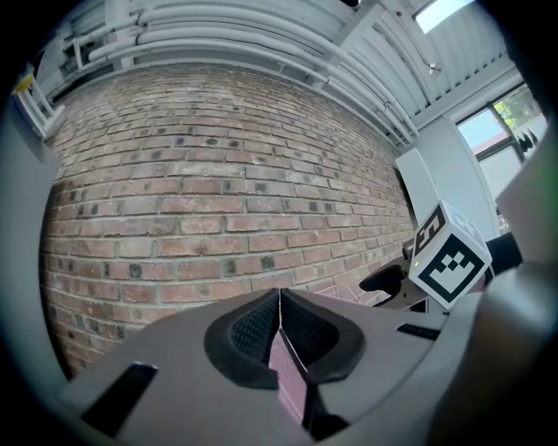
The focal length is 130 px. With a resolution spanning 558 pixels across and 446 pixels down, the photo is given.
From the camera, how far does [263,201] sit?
0.410 meters

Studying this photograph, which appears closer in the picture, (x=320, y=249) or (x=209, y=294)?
(x=209, y=294)

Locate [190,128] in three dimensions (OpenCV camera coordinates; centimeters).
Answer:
(-32.9, -35.4, 36.9)

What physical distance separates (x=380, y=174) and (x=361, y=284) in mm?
1053

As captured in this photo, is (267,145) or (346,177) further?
(346,177)

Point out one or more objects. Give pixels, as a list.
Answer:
- organizer (288, 379)

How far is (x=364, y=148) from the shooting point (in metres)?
0.876

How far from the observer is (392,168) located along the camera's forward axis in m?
1.102

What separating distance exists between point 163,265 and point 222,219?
19.9 centimetres

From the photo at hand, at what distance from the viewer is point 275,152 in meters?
0.483

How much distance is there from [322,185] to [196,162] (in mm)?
481

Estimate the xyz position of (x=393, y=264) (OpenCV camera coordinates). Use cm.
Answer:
(19.4, 6.9, 17.8)

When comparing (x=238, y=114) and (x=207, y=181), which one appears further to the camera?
(x=238, y=114)

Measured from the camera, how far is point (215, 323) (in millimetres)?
54

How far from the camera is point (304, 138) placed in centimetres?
58.1

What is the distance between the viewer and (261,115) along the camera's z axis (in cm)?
51.6

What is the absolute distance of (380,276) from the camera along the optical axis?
7.58 inches

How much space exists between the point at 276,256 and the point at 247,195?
0.207 m
